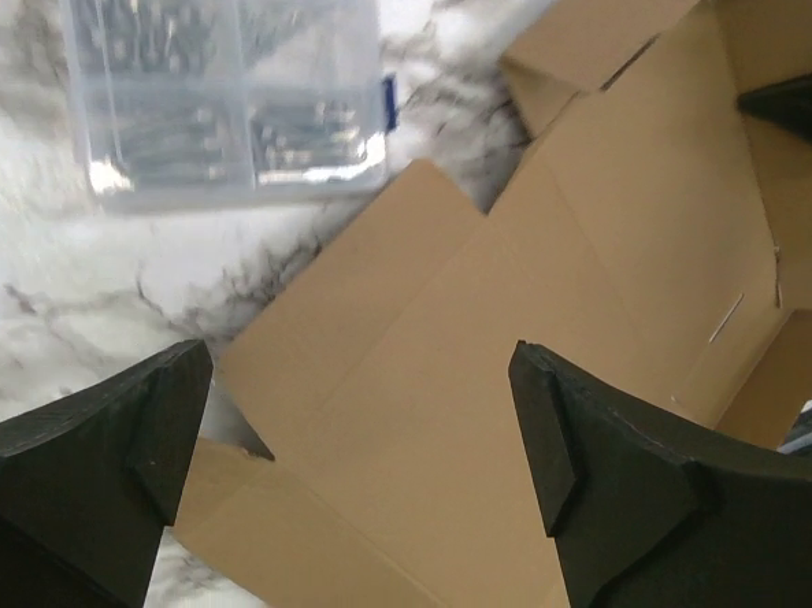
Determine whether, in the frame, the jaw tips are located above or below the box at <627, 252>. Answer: Below.
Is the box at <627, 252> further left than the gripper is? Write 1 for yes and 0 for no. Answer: 0
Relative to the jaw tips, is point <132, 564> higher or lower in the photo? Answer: Lower.
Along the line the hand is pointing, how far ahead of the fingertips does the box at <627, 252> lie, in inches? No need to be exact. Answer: About 8 in.
